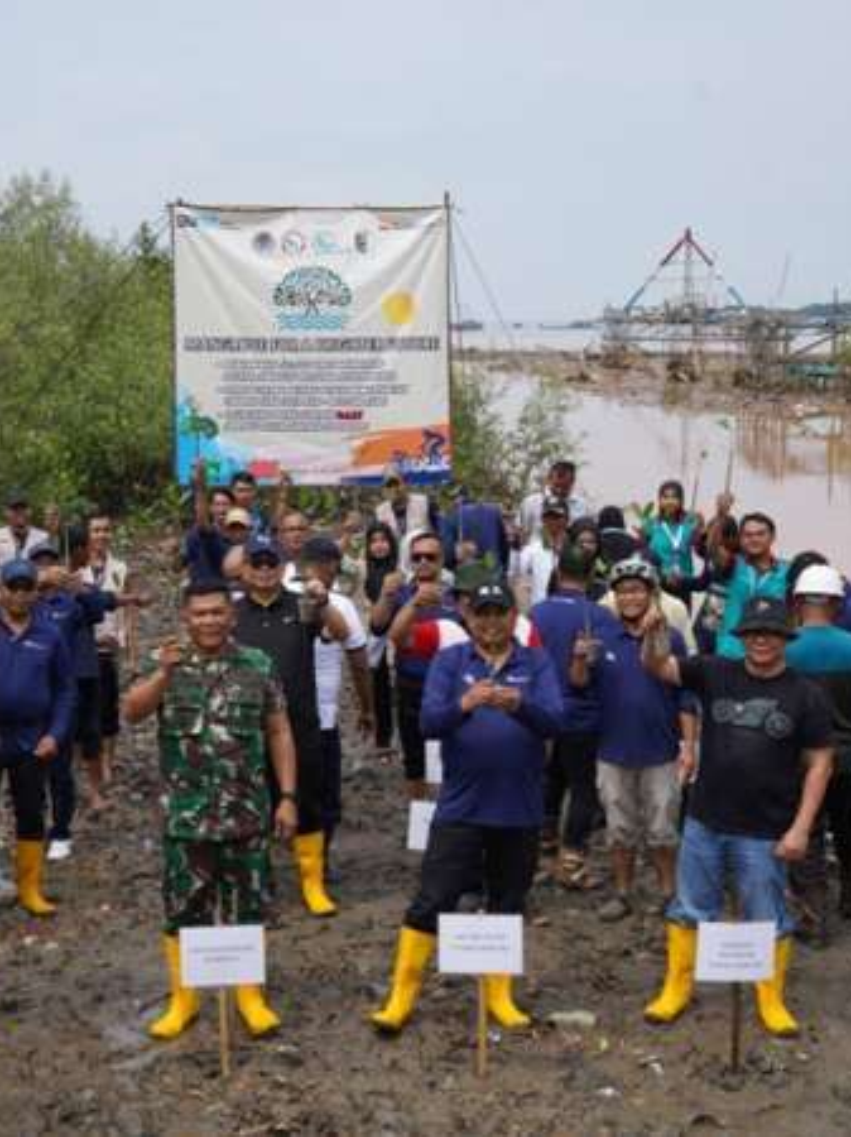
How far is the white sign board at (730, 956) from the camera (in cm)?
526.2
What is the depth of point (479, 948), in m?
5.320
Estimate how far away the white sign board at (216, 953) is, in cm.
531.2
